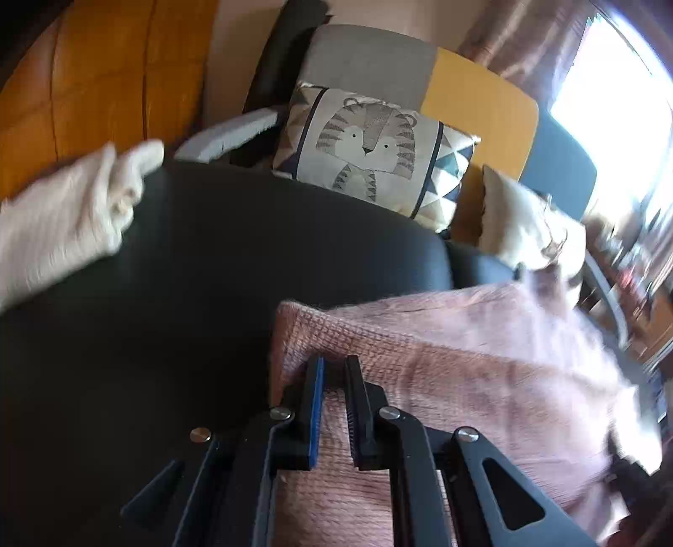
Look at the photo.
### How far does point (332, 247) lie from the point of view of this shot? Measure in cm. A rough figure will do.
22 centimeters

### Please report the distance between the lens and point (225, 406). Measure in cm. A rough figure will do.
12 centimeters

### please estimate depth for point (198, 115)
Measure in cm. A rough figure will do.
87 centimeters

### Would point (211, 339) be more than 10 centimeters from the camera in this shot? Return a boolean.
True

